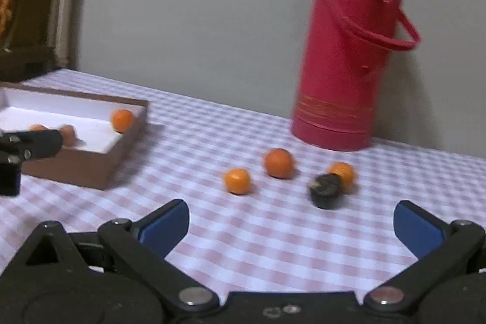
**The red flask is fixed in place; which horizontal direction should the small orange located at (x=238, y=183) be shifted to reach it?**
right

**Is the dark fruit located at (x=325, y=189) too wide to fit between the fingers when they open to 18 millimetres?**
yes

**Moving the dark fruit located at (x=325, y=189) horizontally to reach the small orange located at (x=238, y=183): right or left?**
left

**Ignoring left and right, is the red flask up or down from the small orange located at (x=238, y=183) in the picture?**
up

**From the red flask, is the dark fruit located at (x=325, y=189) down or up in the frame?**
down

